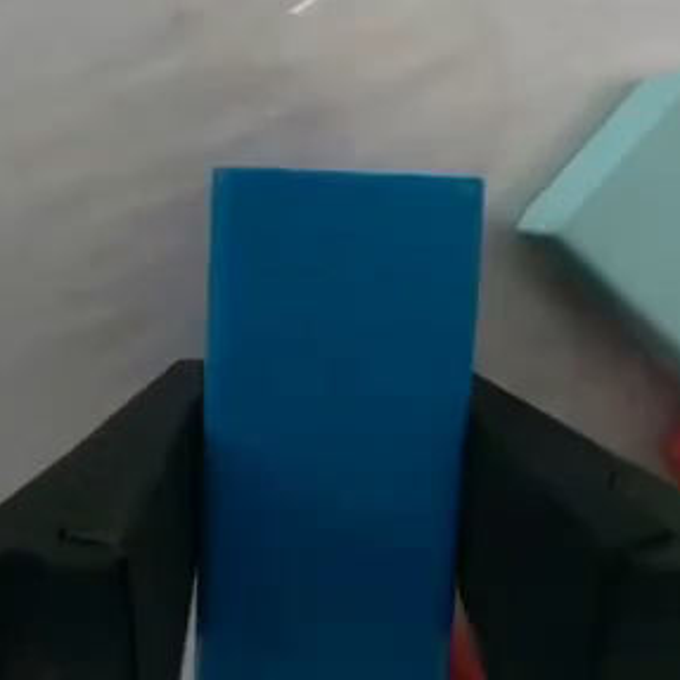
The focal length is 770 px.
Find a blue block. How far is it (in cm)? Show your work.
Position in the image: (344, 249)
Edge pixels: (203, 423), (464, 433)
Span in the image = sqrt((464 - 203)^2 + (433 - 423)^2) = 261 px
True span ≈ 2.9 cm
Distance = focal length * true span / span in the image = 770 * 2.9 / 261 = 8.6 cm
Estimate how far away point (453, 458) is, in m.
0.087
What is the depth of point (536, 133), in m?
0.111
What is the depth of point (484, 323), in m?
0.113
